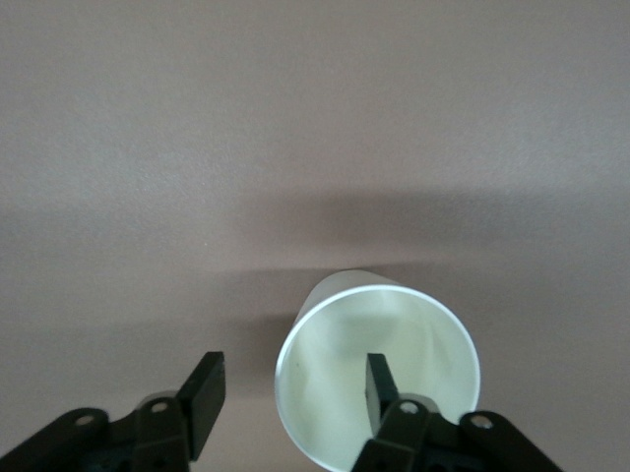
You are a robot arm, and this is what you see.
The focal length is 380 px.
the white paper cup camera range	19.1 centimetres
